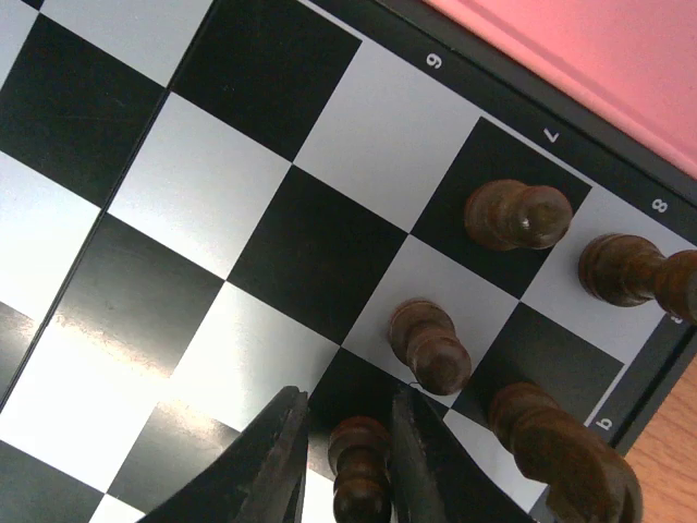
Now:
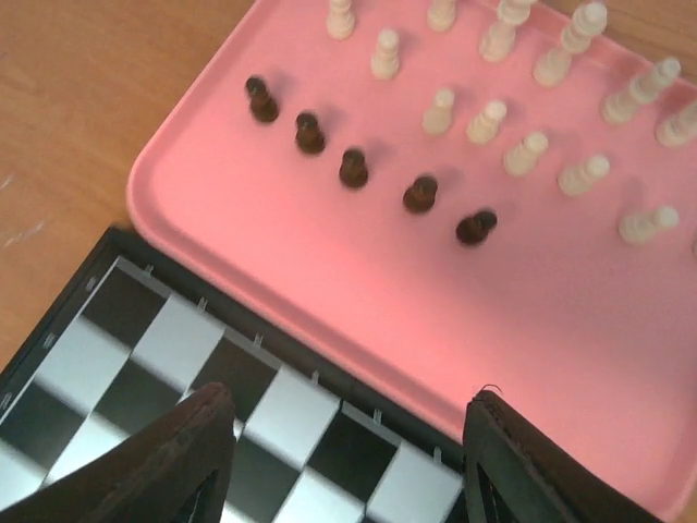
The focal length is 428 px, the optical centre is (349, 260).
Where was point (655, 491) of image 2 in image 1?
out of view
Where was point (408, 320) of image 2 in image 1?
out of view
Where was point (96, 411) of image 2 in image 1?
out of view
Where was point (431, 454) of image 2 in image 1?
[422, 58]
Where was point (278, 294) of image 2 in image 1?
out of view
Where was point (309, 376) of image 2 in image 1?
out of view
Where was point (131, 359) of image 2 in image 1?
out of view
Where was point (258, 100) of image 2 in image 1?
out of view
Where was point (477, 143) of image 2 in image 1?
out of view
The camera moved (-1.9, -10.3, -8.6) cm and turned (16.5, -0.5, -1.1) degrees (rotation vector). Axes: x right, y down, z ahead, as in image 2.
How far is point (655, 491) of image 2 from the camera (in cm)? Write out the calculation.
In image 1: out of view, so can't triangulate
Depth ≈ 19.8 cm
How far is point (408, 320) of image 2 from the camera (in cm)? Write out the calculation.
In image 1: out of view, so can't triangulate
Depth ≈ 21.4 cm
